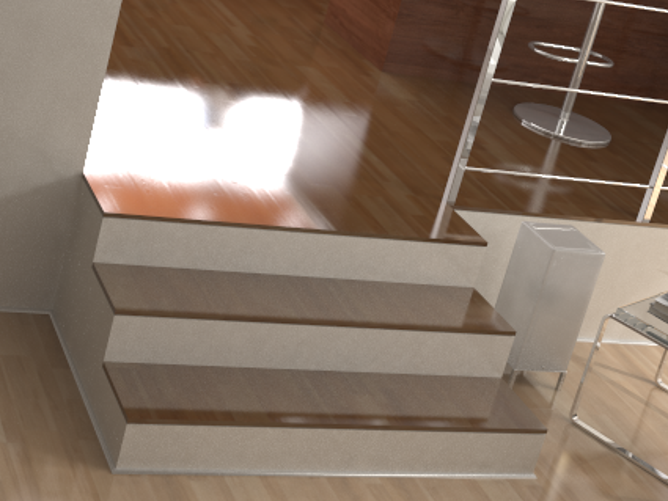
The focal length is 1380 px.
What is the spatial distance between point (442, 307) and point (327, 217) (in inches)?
16.2

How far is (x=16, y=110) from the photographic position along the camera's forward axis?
3.71 meters

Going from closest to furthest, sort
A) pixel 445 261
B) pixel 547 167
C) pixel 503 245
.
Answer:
pixel 445 261, pixel 503 245, pixel 547 167

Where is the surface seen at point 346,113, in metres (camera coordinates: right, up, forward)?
(0.05, 0.49, 5.01)

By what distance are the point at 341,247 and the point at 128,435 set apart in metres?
0.92

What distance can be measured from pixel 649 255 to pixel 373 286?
1.21 m

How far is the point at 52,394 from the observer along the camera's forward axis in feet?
12.1

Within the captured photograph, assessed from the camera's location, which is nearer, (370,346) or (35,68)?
(35,68)

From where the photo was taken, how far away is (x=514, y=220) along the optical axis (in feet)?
15.0

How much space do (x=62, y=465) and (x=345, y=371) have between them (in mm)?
873

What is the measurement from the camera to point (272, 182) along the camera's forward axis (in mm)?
4206

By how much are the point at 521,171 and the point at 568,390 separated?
31.3 inches

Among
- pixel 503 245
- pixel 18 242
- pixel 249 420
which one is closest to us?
pixel 249 420

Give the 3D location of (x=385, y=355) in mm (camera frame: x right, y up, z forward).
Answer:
(137, -281, 3957)

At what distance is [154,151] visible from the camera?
4.18 m

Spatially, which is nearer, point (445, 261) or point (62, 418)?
point (62, 418)

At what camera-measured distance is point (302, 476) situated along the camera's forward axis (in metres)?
3.69

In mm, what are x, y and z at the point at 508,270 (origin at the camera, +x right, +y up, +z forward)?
(537, -53, 4464)

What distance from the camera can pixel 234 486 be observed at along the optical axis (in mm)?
3562

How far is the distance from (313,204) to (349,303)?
1.13 feet

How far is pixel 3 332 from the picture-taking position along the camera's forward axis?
12.8 ft

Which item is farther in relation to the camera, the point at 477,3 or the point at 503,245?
the point at 477,3

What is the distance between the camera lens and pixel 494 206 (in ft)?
14.9
